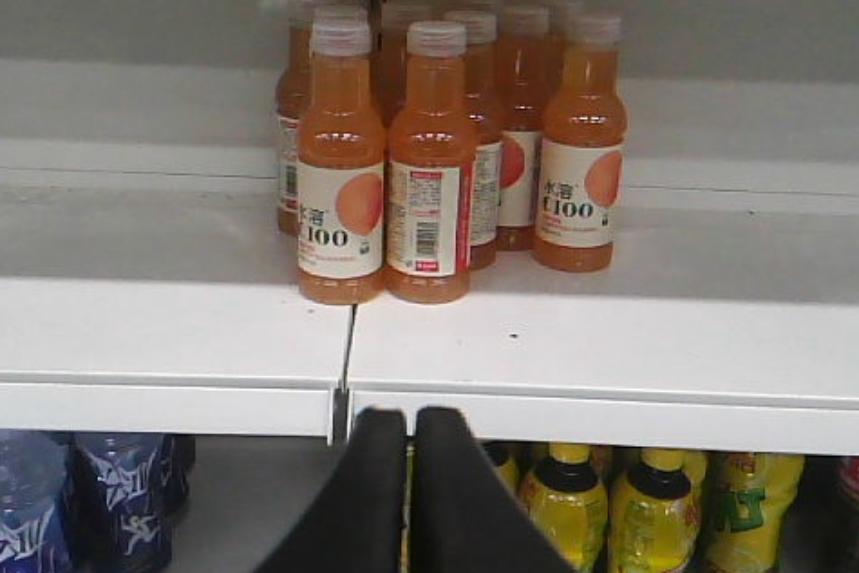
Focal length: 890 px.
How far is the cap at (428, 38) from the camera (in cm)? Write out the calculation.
Real size: about 3.7 cm
Opposite edges: (407, 38), (463, 38)
Size in pixels = 463 - 407 = 56 px
Distance from the camera = focal length * real size / size in pixels = 890 * 3.7 / 56 = 58.8 cm
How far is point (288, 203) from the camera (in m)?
0.748
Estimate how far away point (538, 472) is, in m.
0.670
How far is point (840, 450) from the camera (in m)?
0.550
